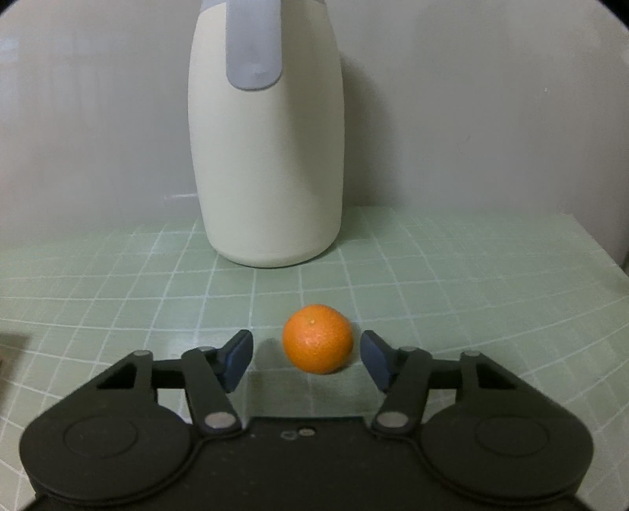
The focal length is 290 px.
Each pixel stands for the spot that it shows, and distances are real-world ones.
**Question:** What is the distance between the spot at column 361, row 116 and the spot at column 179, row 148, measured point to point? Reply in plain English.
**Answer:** Looks like 21.3 centimeters.

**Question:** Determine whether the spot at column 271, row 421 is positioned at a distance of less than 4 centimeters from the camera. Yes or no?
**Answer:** No

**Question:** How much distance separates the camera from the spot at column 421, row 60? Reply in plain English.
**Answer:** The spot at column 421, row 60 sits about 25.3 centimeters away.

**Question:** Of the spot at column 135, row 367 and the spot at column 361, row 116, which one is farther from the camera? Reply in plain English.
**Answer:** The spot at column 361, row 116, I'd say.

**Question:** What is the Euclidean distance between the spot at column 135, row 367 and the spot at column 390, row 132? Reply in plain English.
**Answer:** Just about 33.0 centimeters.

